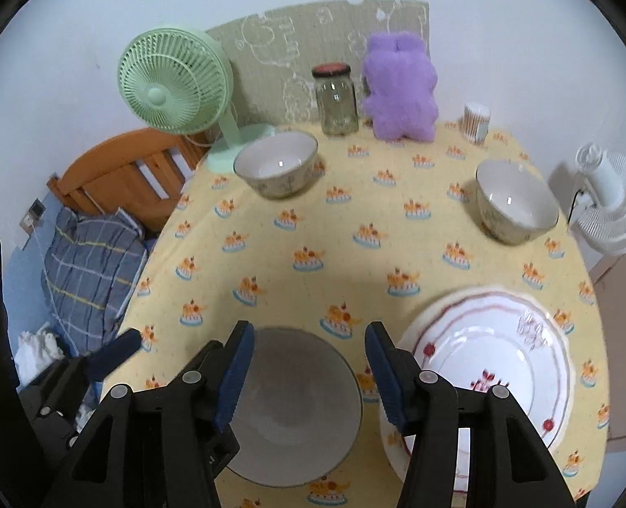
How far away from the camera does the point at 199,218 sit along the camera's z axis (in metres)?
0.399

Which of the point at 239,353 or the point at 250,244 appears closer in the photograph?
the point at 239,353

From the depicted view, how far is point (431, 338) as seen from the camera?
184 millimetres

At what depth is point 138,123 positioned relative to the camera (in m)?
0.532

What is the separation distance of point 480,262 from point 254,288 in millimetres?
280

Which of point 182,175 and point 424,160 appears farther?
point 182,175

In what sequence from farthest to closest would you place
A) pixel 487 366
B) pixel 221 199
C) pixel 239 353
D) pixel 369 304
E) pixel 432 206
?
pixel 221 199 > pixel 432 206 > pixel 369 304 > pixel 487 366 > pixel 239 353

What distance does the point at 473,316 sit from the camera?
7.45 inches

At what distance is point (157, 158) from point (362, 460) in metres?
0.817

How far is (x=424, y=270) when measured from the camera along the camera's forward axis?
10.88 inches

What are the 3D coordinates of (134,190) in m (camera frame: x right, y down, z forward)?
(-0.636, -0.234, 0.739)

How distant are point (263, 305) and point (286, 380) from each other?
11.3 cm

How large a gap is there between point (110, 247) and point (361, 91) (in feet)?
3.037

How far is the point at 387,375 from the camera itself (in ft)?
0.265

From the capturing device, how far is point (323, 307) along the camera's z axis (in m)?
0.274

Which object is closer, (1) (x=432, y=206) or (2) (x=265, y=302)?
(2) (x=265, y=302)

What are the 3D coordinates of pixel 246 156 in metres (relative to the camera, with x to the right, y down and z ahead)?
(-0.103, -0.153, 0.372)

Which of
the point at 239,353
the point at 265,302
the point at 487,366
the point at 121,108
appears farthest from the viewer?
the point at 121,108

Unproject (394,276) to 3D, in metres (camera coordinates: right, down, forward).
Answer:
(0.093, 0.025, 0.280)

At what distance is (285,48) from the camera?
39.5 centimetres

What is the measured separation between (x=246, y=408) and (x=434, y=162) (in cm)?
43.7

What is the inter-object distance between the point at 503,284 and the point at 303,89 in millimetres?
517

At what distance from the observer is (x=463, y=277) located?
0.853ft
